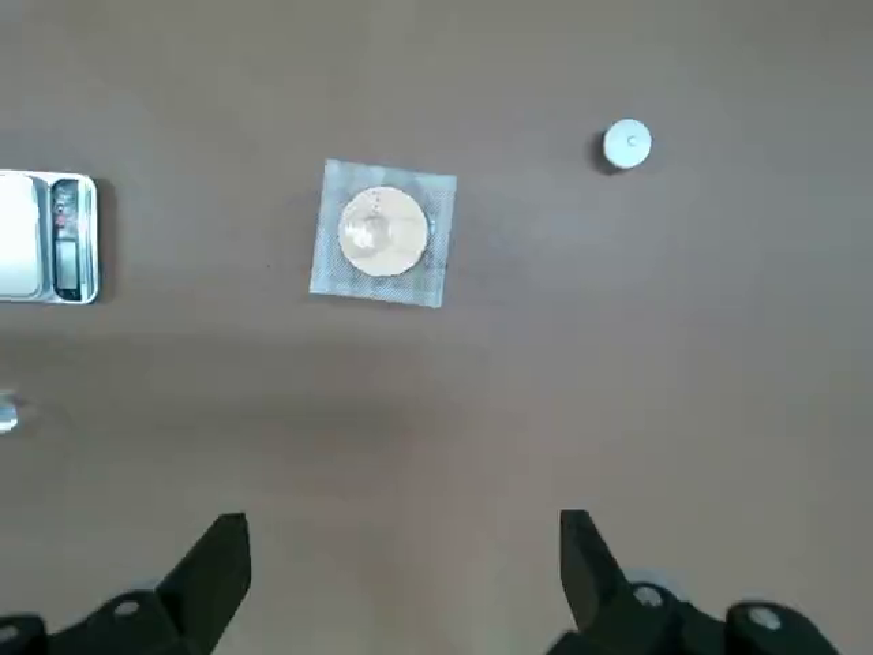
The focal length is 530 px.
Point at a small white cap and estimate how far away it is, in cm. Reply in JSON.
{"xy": [629, 137], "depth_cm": 57.9}
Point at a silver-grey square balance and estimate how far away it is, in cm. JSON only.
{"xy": [49, 258], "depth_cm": 60.5}
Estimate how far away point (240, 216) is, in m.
0.62
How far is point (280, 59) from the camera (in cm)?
60.4
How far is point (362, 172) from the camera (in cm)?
49.4
